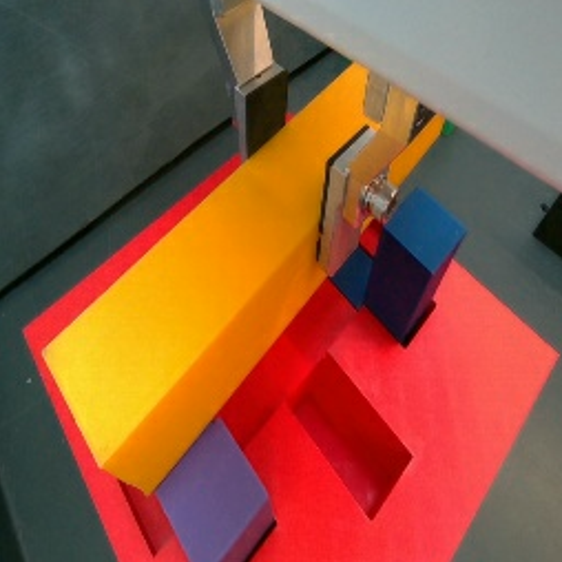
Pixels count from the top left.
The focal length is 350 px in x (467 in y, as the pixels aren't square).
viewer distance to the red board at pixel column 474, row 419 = 186 millimeters
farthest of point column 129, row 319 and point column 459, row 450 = point column 459, row 450
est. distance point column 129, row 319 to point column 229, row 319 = 30 millimeters
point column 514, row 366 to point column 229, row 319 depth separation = 92 millimeters
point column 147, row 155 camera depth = 326 millimeters
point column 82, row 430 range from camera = 89 millimeters
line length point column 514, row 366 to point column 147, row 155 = 316 millimeters
